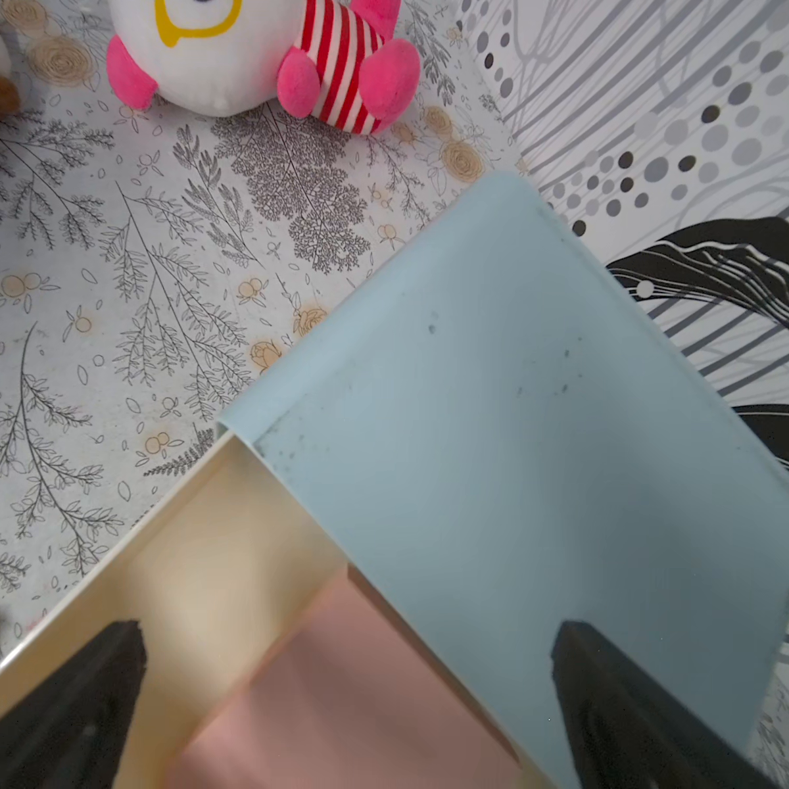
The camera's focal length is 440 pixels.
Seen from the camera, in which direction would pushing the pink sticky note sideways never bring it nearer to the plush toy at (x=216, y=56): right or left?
right
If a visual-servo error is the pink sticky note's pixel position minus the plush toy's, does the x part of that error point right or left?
right
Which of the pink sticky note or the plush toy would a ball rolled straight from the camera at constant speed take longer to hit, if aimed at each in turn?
the plush toy
